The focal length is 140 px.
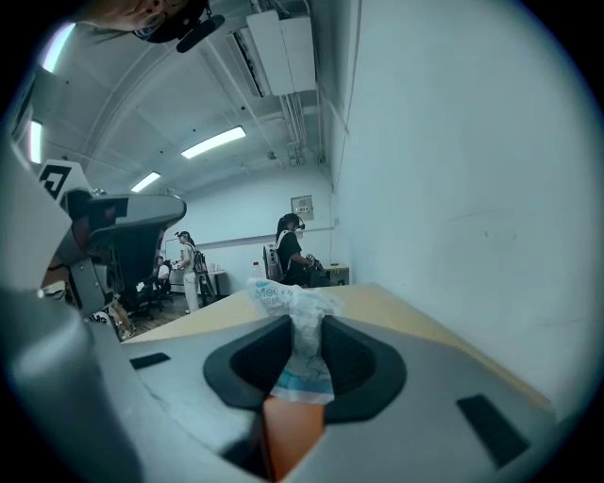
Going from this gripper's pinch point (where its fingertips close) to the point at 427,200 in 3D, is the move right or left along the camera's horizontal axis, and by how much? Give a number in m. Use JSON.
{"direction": "right", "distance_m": 0.424}

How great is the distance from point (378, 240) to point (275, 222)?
265.1cm

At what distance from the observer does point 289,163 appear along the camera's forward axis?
3.088 metres

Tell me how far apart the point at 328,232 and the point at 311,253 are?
1.915 feet

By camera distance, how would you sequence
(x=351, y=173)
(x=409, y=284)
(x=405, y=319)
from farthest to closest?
(x=351, y=173) > (x=409, y=284) > (x=405, y=319)

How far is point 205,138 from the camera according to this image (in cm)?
210.9

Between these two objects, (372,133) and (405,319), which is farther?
(372,133)

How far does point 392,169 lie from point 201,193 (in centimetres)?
460.4

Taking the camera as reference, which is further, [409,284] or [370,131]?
[370,131]

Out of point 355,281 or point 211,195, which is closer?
point 355,281

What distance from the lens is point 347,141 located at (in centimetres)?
121.0

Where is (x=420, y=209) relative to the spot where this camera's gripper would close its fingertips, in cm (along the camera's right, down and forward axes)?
(43.3, -17.6, 32.1)

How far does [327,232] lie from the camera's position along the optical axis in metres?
3.040

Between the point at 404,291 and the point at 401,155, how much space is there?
0.656m

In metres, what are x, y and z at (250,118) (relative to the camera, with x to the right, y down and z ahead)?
(-0.899, -2.138, 1.887)

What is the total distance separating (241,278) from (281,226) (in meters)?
2.378

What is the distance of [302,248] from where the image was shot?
3.141 metres

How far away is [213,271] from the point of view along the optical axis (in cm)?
333.3

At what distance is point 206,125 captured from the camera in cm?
184.5

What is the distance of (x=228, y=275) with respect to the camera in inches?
136.95

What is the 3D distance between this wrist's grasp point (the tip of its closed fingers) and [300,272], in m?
1.546

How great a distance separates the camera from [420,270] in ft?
1.571

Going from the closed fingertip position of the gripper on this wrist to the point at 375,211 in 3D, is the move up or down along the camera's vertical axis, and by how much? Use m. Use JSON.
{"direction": "up", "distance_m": 0.267}

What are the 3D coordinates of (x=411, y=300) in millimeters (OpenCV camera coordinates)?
(531, 278, 572)

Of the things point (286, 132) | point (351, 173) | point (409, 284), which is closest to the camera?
point (409, 284)

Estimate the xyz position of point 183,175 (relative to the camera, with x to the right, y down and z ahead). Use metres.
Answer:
(-3.315, -1.879, 3.045)

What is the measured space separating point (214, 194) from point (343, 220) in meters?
3.421
